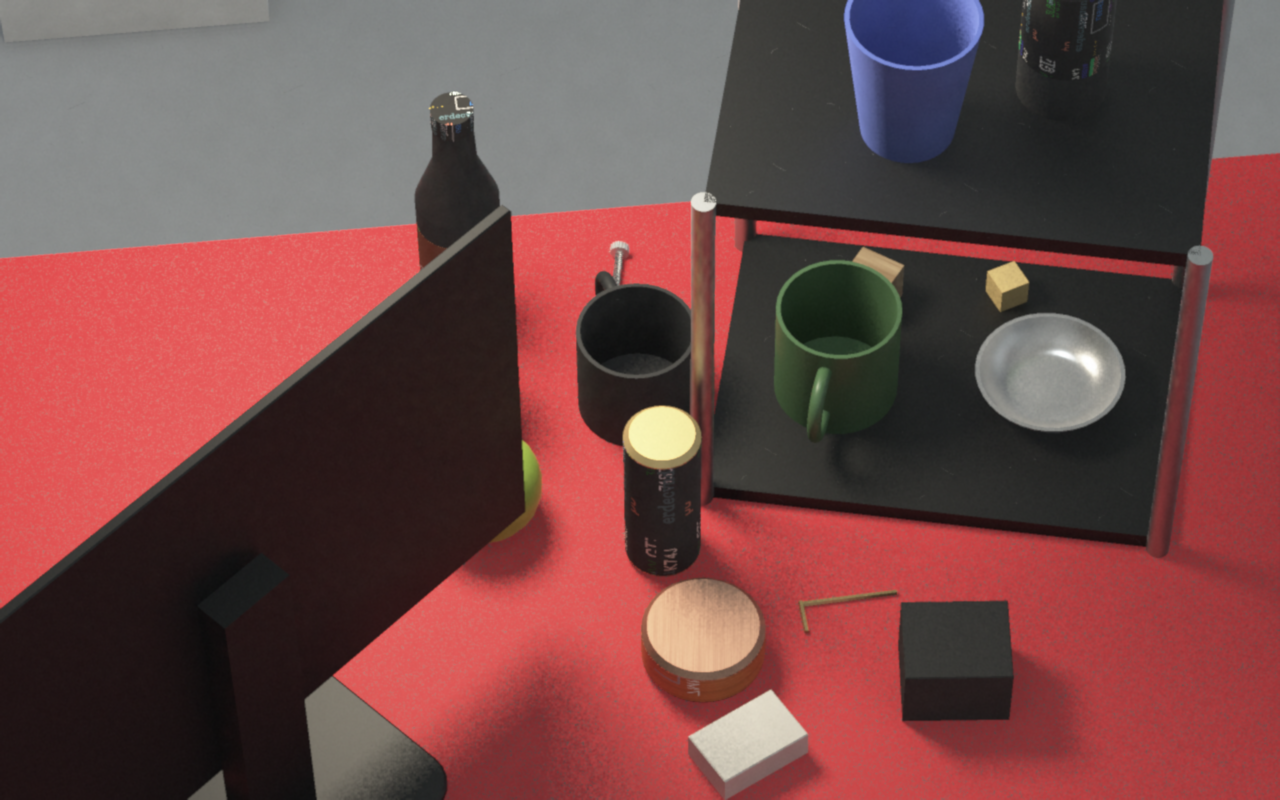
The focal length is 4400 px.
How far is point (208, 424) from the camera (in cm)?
314.9
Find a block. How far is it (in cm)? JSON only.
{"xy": [1007, 286], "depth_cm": 317.5}
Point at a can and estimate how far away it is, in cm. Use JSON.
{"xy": [662, 490], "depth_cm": 298.0}
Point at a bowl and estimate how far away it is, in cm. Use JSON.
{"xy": [1050, 372], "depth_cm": 315.0}
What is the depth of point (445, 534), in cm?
291.6
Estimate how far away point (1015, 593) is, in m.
3.05
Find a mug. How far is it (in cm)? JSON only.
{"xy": [837, 347], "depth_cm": 316.6}
